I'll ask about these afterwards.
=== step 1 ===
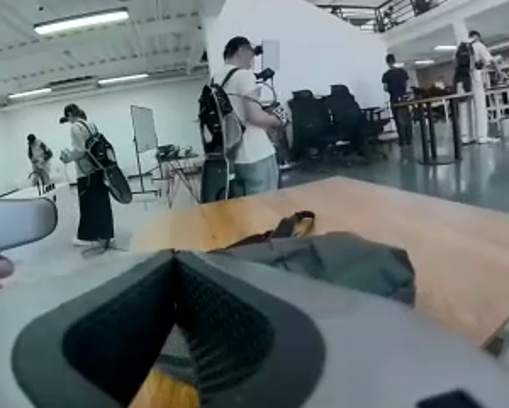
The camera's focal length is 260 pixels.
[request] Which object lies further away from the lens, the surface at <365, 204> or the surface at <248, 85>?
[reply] the surface at <248, 85>
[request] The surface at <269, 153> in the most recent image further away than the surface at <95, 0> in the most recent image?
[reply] no
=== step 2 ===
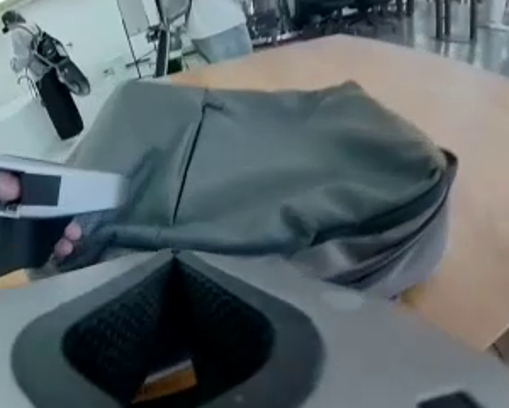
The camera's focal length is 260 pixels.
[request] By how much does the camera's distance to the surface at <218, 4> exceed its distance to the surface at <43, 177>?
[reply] 0.81 m
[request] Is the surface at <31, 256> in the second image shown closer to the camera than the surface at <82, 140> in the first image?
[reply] yes
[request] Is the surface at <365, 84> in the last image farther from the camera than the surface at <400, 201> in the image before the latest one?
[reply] no
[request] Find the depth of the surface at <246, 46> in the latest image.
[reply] 1.12 m
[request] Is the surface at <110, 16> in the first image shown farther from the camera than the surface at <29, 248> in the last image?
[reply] yes
